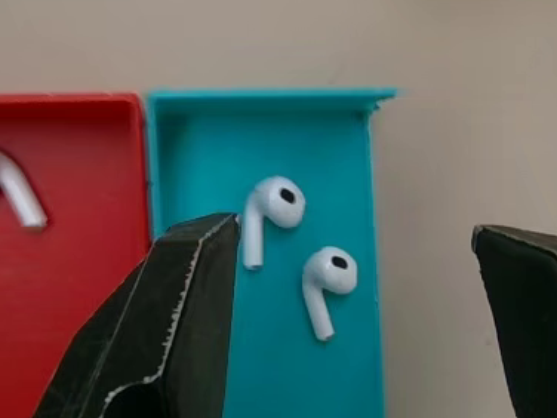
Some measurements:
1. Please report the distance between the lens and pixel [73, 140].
Approximately 17.0 centimetres.
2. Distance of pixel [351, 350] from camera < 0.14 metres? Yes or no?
No.
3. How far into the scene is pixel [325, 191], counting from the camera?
Estimated at 18.6 centimetres.
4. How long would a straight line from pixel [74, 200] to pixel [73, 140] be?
Straight line: 1.7 centimetres.
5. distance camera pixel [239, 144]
Maybe 17.8 centimetres.
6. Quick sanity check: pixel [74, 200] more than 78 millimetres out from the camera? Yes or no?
Yes.
